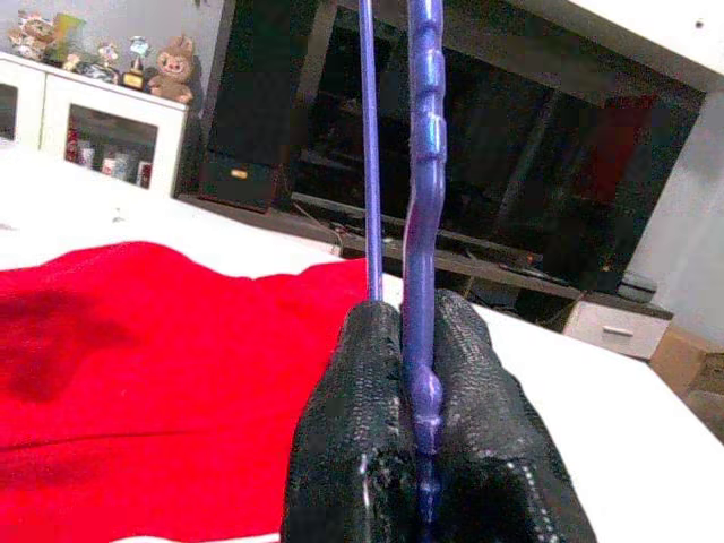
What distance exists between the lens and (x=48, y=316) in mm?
200

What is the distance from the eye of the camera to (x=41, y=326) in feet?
0.648

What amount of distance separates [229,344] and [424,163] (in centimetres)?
21.1

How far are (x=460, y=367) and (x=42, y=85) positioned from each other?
5.035ft

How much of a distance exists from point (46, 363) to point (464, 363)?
0.661 feet

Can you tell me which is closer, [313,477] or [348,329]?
[313,477]

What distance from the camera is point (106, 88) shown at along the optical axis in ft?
4.120

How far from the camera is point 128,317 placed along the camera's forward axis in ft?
0.739

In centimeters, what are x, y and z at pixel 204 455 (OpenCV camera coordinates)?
(-7.9, 9.2, 22.3)

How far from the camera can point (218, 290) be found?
268mm

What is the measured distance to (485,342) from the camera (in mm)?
77

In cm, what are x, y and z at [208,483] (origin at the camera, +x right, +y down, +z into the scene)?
(-7.4, 10.3, 21.6)

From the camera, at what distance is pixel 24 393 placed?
19.1 cm

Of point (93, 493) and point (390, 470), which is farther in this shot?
point (93, 493)

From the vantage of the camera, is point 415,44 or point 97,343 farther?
point 97,343

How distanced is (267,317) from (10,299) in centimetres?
12.6

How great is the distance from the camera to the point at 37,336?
0.644ft

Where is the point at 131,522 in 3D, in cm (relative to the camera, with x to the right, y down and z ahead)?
(-9.8, 10.7, 19.1)

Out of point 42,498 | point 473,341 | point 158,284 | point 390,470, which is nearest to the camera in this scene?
point 390,470

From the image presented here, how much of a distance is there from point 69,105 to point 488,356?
1514 millimetres

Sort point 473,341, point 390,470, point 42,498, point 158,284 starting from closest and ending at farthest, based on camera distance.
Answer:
1. point 390,470
2. point 473,341
3. point 42,498
4. point 158,284

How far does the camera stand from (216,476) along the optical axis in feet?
0.720
